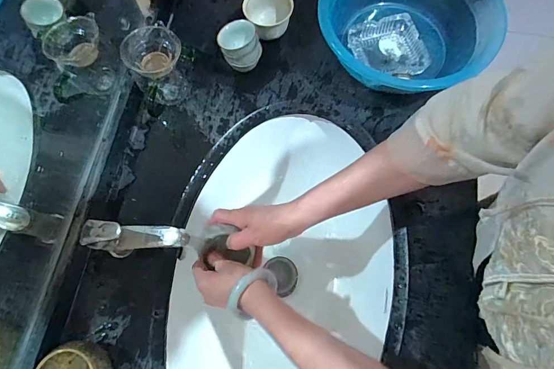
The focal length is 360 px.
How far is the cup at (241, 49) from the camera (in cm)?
58.4
